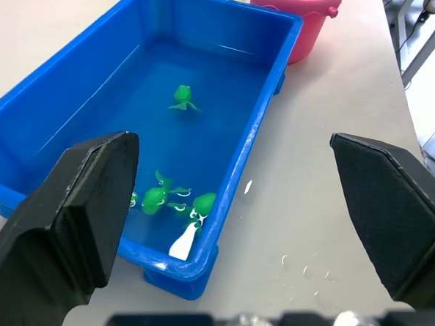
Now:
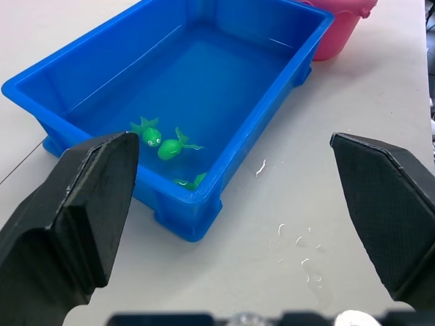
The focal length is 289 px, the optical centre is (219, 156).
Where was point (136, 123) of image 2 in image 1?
hidden
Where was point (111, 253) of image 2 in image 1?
on the gripper
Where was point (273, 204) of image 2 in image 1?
[271, 234]
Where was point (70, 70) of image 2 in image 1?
[19, 119]
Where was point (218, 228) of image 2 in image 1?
[218, 274]
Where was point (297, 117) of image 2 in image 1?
[279, 130]
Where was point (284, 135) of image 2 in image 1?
[270, 152]
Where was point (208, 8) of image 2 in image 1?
[167, 22]
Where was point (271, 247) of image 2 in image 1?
[278, 285]
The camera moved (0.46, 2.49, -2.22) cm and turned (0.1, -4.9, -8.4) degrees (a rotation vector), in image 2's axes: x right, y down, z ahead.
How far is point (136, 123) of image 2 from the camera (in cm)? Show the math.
Match in image 1: hidden, so can't triangulate
Depth ≈ 24.9 cm
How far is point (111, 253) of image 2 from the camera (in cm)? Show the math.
Match in image 1: it moves with the camera, so can't triangulate
Depth ≈ 7.0 cm
